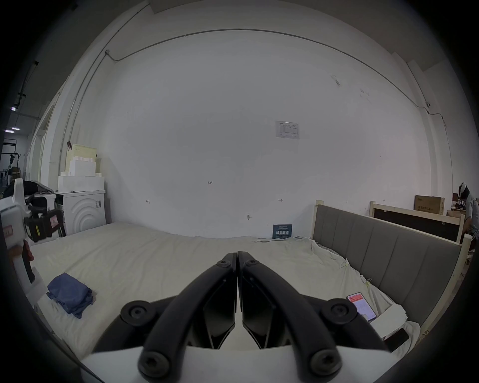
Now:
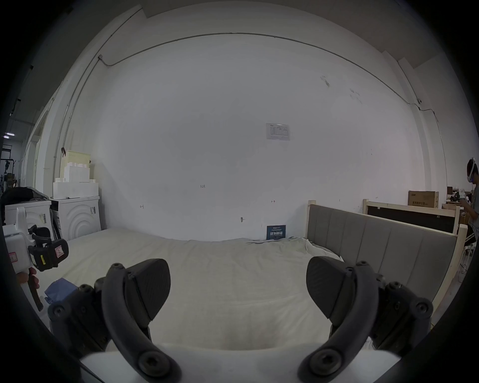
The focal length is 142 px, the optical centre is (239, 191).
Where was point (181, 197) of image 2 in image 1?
[188, 193]
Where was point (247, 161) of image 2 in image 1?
[255, 159]
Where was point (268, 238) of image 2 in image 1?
[274, 237]
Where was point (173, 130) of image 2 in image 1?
[182, 125]
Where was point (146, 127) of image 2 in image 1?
[153, 122]
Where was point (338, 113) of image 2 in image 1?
[347, 113]
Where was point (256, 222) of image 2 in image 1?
[262, 221]
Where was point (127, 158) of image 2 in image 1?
[134, 152]
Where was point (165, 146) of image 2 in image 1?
[172, 142]
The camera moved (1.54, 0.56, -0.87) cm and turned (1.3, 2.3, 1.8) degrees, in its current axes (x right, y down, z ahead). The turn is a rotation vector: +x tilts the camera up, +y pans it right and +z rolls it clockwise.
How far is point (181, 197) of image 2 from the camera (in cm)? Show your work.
Match in image 1: (188, 193)
Lens distortion: small
Corrected for the turn = (188, 193) rotated by (-1.3, -2.3, -1.8) degrees = (182, 198)
Parallax in x = 182 − 181 = 1 px, too small to triangulate
Depth by eye ≈ 117.8 cm
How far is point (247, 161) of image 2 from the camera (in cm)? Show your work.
Match in image 1: (255, 159)
Lens distortion: small
Corrected for the turn = (255, 159) rotated by (-1.3, -2.3, -1.8) degrees = (248, 162)
Parallax in x = 248 − 247 = 1 px, too small to triangulate
Depth by eye ≈ 119.0 cm
